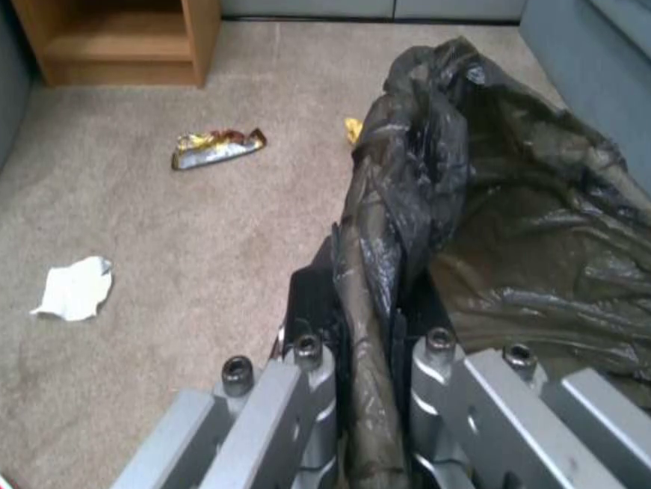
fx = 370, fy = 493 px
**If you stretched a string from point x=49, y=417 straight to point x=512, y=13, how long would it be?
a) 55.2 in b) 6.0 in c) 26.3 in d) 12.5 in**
a

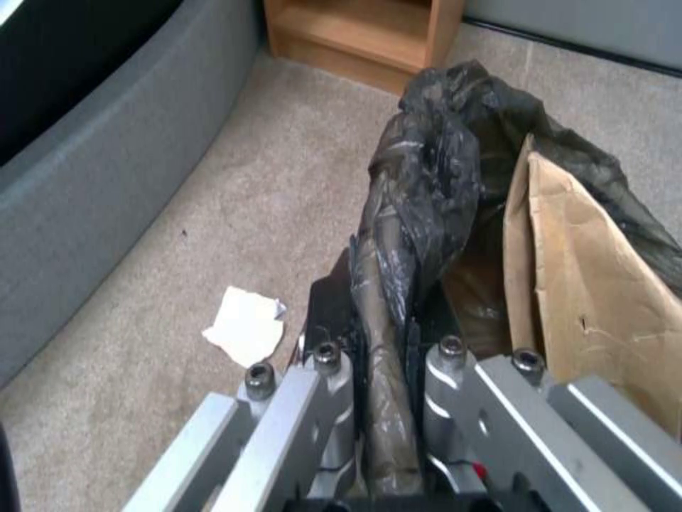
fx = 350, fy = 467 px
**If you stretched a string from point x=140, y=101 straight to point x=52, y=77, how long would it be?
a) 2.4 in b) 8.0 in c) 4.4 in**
c

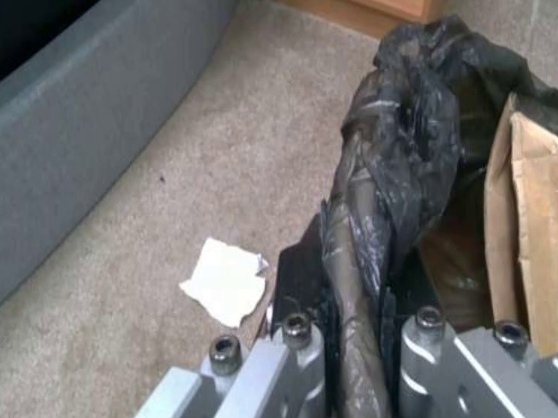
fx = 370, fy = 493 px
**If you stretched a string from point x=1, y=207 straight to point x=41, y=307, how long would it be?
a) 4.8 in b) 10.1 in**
a

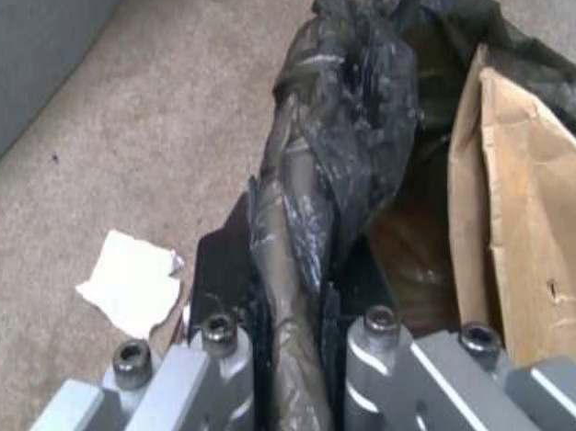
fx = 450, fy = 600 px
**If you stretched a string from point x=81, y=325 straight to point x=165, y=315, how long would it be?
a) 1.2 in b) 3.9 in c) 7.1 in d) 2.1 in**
b

